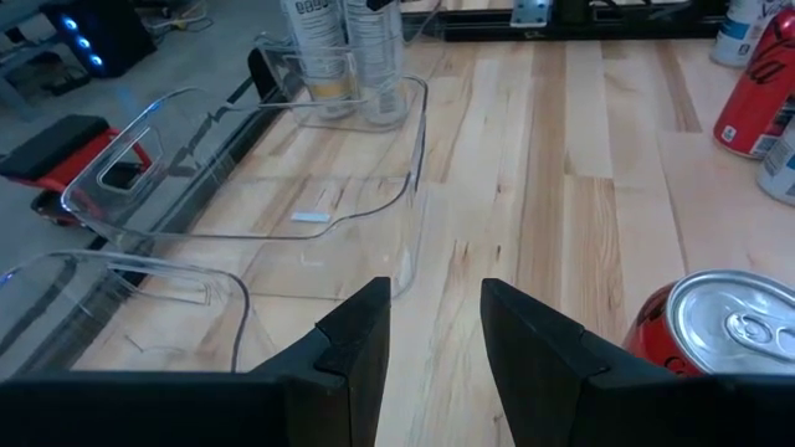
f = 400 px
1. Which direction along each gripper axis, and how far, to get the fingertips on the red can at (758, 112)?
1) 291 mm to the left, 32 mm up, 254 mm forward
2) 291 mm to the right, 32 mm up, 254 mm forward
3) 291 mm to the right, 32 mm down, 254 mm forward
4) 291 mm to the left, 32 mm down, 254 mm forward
2) 291 mm to the right, 32 mm up, 254 mm forward
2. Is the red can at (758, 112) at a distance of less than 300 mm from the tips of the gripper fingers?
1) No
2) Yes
1) No
